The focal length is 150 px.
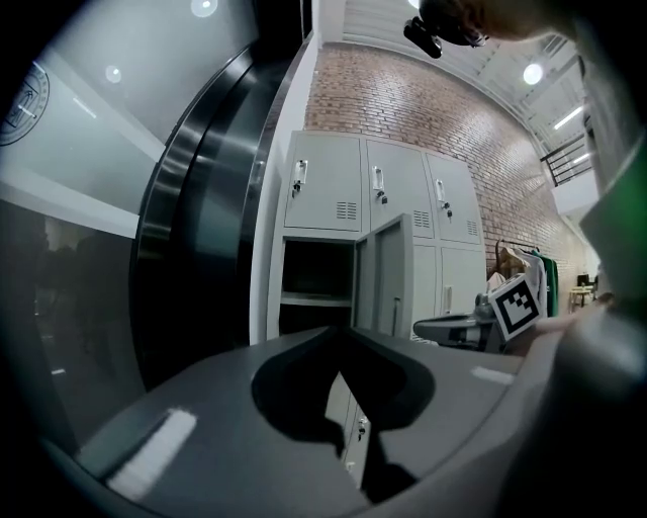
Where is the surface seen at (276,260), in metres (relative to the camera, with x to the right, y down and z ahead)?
(-0.156, 0.008, 0.480)

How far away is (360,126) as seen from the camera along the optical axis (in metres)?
1.119

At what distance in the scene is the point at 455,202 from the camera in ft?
1.757

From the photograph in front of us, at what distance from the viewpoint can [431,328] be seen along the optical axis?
20.9 centimetres

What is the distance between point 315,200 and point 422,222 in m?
0.406

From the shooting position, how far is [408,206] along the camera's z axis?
0.525 metres

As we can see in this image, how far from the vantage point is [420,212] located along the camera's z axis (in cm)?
52.2

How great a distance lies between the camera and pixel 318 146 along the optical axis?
57.9 cm

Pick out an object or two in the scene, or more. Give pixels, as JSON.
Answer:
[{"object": "open door", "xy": [389, 273]}]

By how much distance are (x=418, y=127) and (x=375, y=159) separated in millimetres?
1298

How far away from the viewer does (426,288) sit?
0.463m

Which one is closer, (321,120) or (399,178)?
(399,178)

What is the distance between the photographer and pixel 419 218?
0.517 metres

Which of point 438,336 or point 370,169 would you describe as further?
point 370,169

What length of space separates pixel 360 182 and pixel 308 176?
0.655 ft

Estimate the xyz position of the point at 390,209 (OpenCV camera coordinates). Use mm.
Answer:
(243, -177, 520)

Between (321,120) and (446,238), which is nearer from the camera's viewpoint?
(446,238)

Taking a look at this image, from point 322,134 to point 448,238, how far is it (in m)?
0.708
